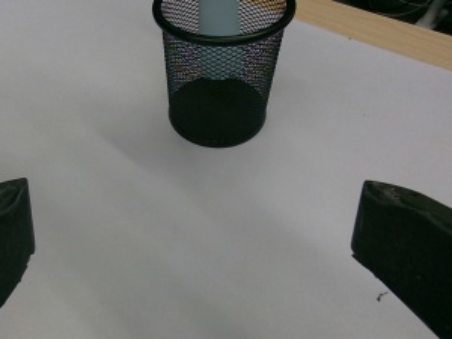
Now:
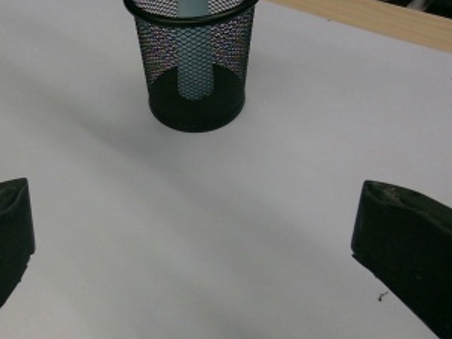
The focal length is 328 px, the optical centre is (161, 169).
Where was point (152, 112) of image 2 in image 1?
[173, 125]
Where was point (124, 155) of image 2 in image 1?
[142, 168]
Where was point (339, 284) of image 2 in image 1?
[359, 309]
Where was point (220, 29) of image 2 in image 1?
[249, 50]
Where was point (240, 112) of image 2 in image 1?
[260, 130]
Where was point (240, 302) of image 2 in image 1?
[259, 323]
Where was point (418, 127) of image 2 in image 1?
[438, 152]
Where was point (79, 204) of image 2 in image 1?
[97, 215]
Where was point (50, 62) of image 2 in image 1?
[69, 69]
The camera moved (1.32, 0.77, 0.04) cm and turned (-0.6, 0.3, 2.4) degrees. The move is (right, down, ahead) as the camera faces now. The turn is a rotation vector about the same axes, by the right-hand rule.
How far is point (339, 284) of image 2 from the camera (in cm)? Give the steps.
Same point in image 1: (359, 309)
Lens distortion: small
Without the rotation = (359, 309) rotated by (0.6, -0.3, -2.4) degrees = (361, 296)
Parallax in x = 361 - 339 = 22 px
Pixels from centre = 361 - 161 = 200 px
Depth = (focal length * move right - pixels from centre * move ahead) / parallax = (328 * 1.32 - 200 * 0.04) / 22 = (432.96 - 8) / 22 = 424.96 / 22 = 19.3 cm
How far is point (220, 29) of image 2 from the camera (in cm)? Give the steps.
Same point in image 1: (249, 50)
Lens distortion: small
Without the rotation = (249, 50) rotated by (0.6, -0.3, -2.4) degrees = (242, 43)
Parallax in x = 242 - 220 = 22 px
Pixels from centre = 242 - 161 = 81 px
Depth = (focal length * move right - pixels from centre * move ahead) / parallax = (328 * 1.32 - 81 * 0.04) / 22 = (432.96 - 3.24) / 22 = 429.72 / 22 = 19.5 cm
